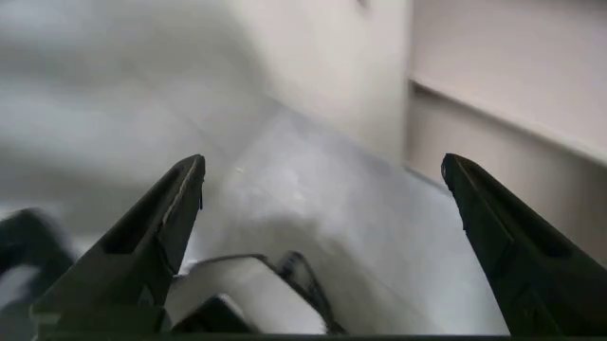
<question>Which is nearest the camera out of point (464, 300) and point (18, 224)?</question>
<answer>point (18, 224)</answer>
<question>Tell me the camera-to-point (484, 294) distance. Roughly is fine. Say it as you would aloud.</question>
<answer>twenty-four inches</answer>
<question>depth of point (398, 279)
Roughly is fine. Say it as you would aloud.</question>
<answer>twenty-seven inches</answer>
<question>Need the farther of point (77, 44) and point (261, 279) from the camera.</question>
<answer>point (261, 279)</answer>
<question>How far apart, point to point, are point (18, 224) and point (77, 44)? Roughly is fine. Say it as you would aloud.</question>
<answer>eleven inches</answer>
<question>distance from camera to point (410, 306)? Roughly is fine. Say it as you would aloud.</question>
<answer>twenty-six inches</answer>
